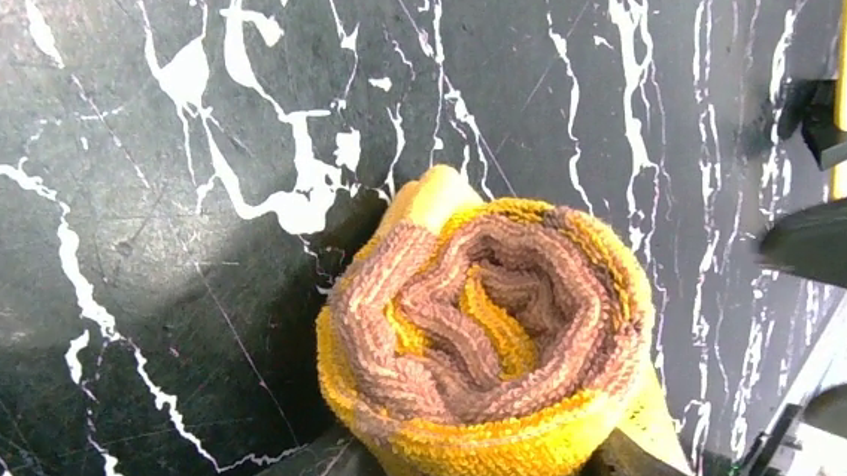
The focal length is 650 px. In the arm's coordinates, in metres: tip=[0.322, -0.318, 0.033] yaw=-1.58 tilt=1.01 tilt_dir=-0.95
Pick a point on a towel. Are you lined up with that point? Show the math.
Towel: pixel (485, 369)
Going straight down, the gripper lands at: (417, 391)
Error right in the image ≈ -0.025 m (measured parallel to the ground, though from here the point appears right of the landing spot)
Error up in the image ≈ 0.026 m
Image right, in the arm's axes = (cos(yaw), sin(yaw)) = (cos(-1.58), sin(-1.58)) = (-0.009, -1.000)
Image up, in the arm's axes = (-sin(yaw), cos(yaw)) = (1.000, -0.009)
Move = error right × image right + error up × image up = -0.025 × (-0.009, -1.000) + 0.026 × (1.000, -0.009) = (0.026, 0.025) m
Goal = tip + move = (0.322, -0.318) + (0.026, 0.025) = (0.348, -0.293) m
Length of the move = √(0.026² + 0.025²) = 0.036 m
Lined up (within 0.02 m)? 0.036 ≥ 0.02, so no
